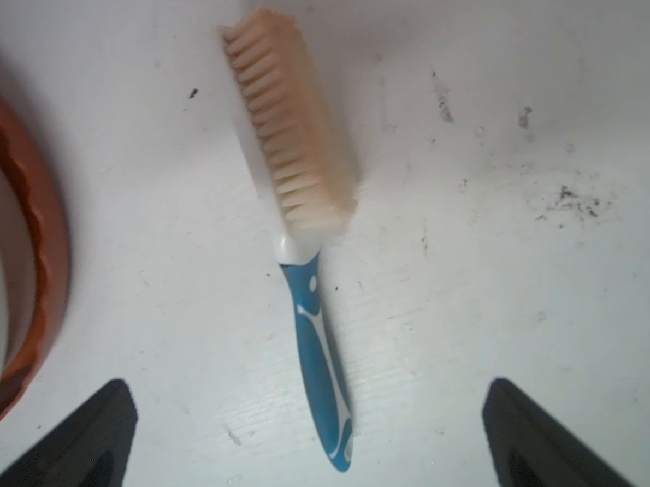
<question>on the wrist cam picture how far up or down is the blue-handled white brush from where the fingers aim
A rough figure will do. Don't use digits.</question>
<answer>up: four centimetres</answer>
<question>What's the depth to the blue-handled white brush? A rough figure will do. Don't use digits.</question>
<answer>thirteen centimetres</answer>
